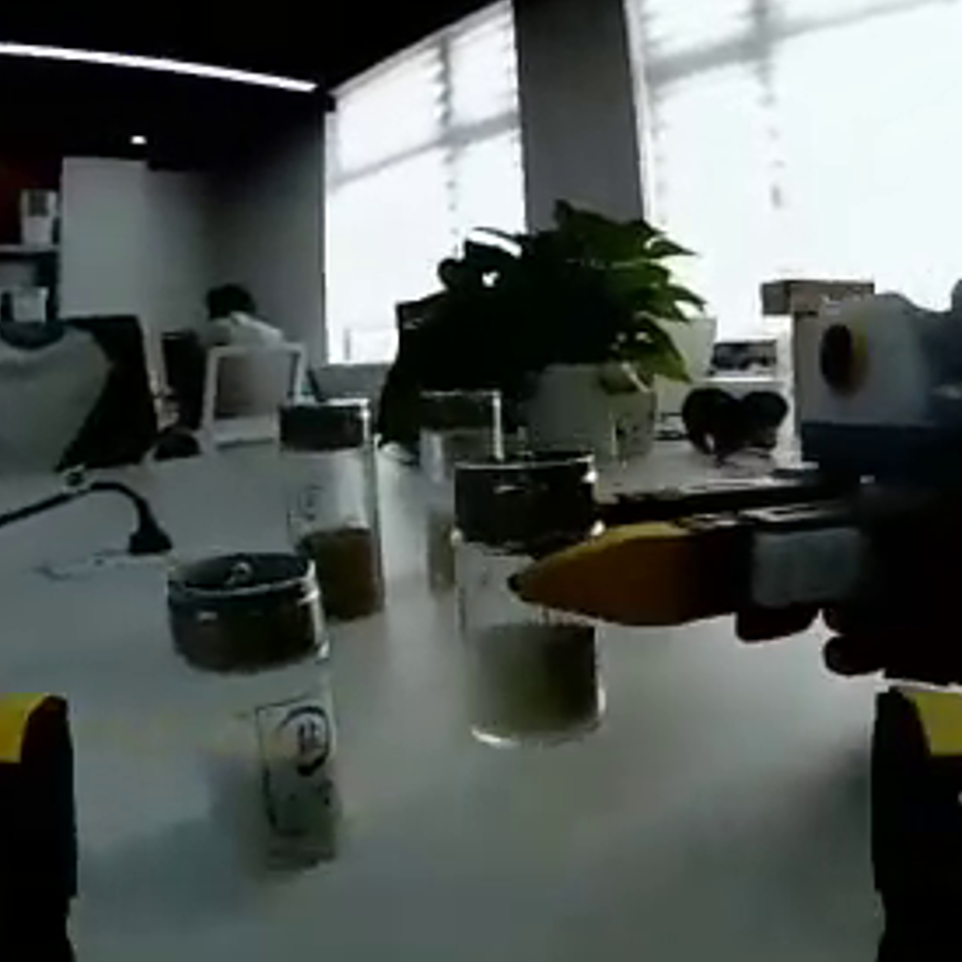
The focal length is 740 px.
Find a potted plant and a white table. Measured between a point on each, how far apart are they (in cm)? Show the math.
Potted plant: pixel (557, 299), depth ≈ 103.0 cm
White table: pixel (491, 942), depth ≈ 14.4 cm
Offset across the image ≈ 27.7 cm
Depth offset = 103.0 − 14.4 = 88.6 cm
Distance = √(offset across the image² + depth offset²) = √(27.7² + 88.6²) = 92.8 cm
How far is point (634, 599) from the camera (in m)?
0.18
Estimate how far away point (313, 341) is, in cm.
452.4
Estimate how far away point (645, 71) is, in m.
2.74
